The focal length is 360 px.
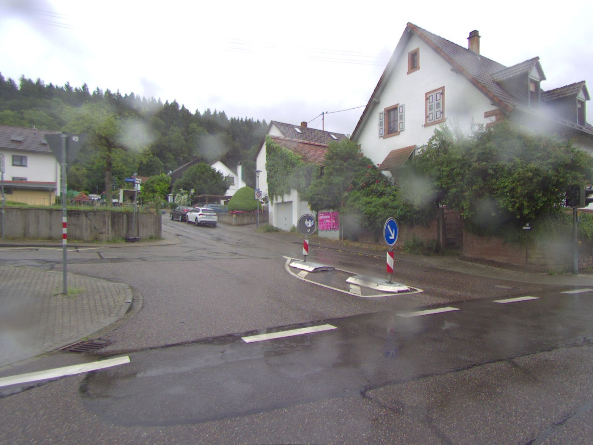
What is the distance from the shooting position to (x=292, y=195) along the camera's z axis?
2593 cm

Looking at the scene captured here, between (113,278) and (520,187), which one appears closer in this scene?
(113,278)

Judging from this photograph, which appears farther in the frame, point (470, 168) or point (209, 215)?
point (209, 215)

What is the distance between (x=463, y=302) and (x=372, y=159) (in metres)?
9.75

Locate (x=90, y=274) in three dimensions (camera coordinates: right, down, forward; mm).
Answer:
(-4794, 1162, 8355)

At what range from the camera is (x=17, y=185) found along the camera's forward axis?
115 ft

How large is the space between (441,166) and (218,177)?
40.4 metres

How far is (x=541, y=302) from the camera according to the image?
513 inches

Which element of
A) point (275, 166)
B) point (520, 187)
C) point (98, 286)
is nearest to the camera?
point (98, 286)

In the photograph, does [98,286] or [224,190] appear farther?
[224,190]

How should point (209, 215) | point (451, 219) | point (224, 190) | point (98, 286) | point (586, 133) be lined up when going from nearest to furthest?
1. point (98, 286)
2. point (451, 219)
3. point (586, 133)
4. point (209, 215)
5. point (224, 190)

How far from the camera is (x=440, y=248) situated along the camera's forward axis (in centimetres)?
1600

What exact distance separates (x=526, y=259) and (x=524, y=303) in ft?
4.93

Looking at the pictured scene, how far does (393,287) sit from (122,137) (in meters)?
18.8

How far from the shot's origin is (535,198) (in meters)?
12.1

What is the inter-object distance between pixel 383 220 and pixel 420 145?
8.02 metres

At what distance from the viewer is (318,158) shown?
2636 centimetres

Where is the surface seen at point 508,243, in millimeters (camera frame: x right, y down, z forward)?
(7903, 753, 13835)

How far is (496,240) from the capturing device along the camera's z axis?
1428cm

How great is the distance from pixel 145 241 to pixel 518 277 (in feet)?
48.4

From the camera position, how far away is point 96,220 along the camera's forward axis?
15670 millimetres

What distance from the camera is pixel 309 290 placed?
1165 cm

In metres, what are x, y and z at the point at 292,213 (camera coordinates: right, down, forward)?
(-0.32, -0.62, 25.96)
